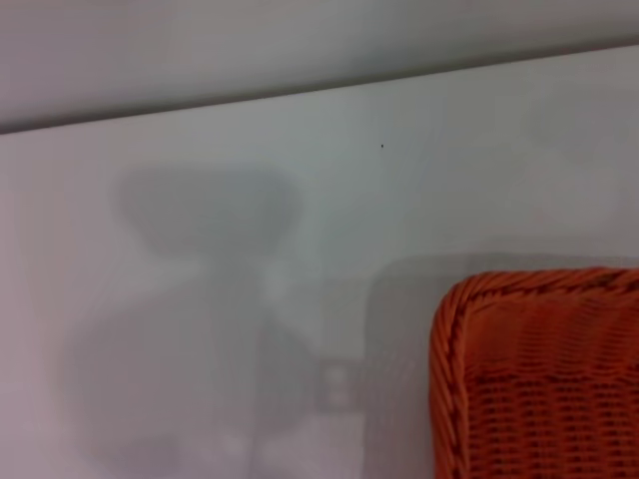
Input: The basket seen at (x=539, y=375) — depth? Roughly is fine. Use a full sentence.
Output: The depth of the basket seen at (x=539, y=375) is 35 centimeters.
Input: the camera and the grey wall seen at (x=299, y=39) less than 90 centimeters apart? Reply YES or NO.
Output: YES.
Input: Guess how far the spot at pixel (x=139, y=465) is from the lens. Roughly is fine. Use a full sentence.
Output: The camera sees the spot at pixel (x=139, y=465) at a depth of 32 centimeters.
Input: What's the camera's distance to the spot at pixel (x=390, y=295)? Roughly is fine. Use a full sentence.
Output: Looking through the camera, the spot at pixel (x=390, y=295) is about 36 centimeters away.
